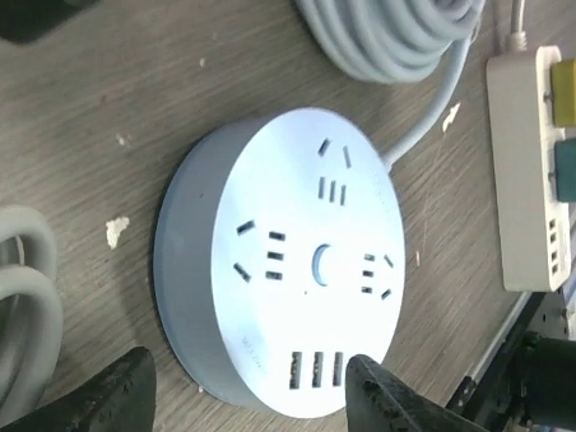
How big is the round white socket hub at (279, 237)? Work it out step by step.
Real span ≈ 9.5 cm
Opposite edges: (279, 115), (279, 412)
Span in pixels = 412 - 115 = 297 px
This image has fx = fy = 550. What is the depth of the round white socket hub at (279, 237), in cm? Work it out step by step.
Depth = focal length × real span / span in pixels = 550 × 9.5 / 297 = 17.6 cm
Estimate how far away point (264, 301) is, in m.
0.173
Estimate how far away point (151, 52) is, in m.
0.173
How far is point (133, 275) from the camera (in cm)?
17.2
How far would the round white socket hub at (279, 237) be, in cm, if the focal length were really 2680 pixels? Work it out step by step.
Depth = focal length × real span / span in pixels = 2680 × 9.5 / 297 = 85.7 cm
